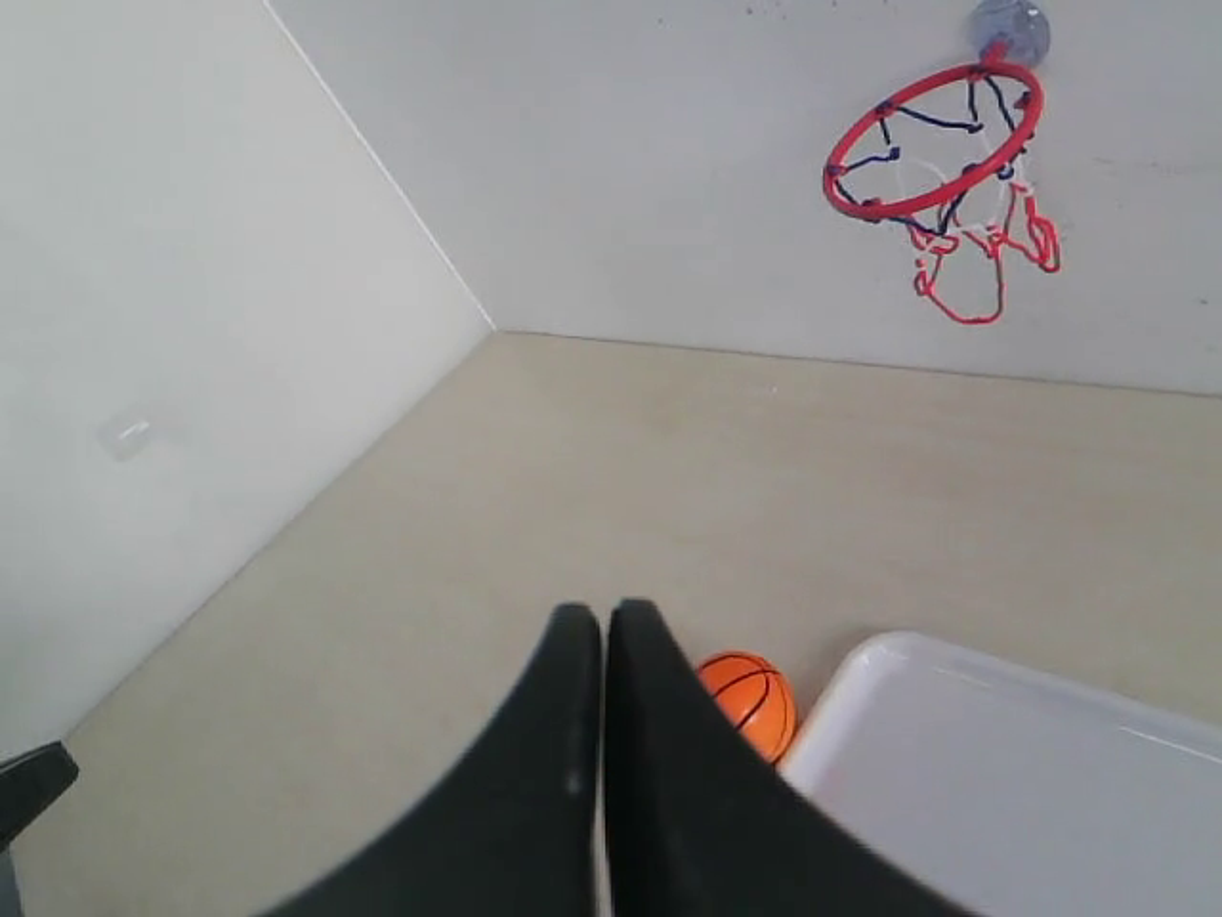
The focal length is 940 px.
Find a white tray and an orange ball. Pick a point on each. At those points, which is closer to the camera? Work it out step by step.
White tray: at (1028, 791), depth ≈ 41.6 cm
Orange ball: at (745, 682), depth ≈ 50.2 cm
Depths: 41.6 < 50.2
Closer: white tray
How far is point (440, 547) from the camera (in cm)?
84.1
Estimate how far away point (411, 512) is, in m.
0.922
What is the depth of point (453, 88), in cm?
84.6
